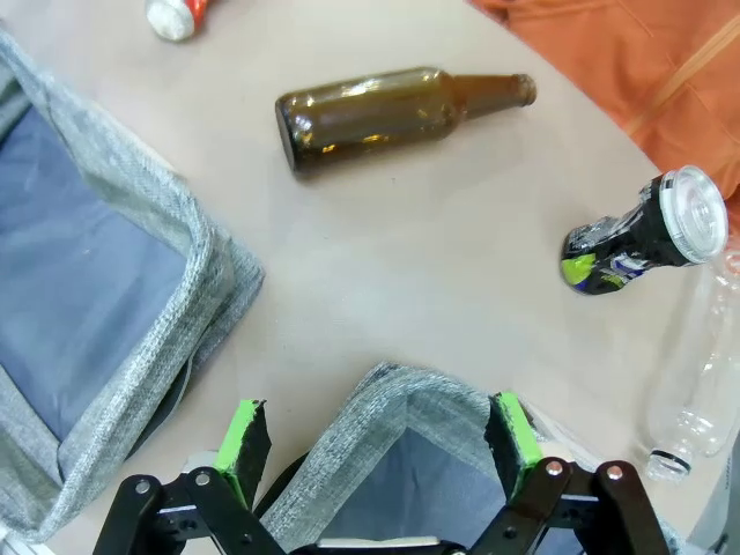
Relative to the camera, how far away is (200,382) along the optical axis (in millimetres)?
249

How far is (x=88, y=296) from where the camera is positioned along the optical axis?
0.782 feet

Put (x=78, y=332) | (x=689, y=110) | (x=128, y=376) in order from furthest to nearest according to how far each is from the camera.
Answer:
1. (x=689, y=110)
2. (x=78, y=332)
3. (x=128, y=376)

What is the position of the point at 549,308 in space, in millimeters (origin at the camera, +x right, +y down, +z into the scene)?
(134, 15, 294)

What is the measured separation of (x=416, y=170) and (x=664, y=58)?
25.1 centimetres

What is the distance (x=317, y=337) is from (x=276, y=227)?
0.256ft

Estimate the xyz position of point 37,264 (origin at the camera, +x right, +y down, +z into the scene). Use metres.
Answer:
(-0.244, -0.017, 0.235)

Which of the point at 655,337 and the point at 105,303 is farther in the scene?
the point at 655,337

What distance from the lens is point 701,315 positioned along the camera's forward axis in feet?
1.052

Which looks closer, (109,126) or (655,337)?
(109,126)

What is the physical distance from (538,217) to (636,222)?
9.6 cm

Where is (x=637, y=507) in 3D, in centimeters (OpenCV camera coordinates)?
(6.0, 4.9, 7.1)

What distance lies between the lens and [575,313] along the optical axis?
0.296 metres

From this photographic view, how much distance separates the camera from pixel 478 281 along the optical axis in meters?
0.288

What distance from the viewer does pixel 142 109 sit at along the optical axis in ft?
0.886

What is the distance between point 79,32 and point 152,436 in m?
0.367

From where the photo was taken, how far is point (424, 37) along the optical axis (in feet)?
1.042

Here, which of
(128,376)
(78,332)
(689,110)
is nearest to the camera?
(128,376)

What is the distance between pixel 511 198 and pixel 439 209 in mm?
61

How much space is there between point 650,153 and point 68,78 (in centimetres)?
55.9

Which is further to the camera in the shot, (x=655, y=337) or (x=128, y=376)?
(x=655, y=337)

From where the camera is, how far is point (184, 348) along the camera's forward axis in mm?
181

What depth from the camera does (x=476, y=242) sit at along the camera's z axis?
0.960 feet
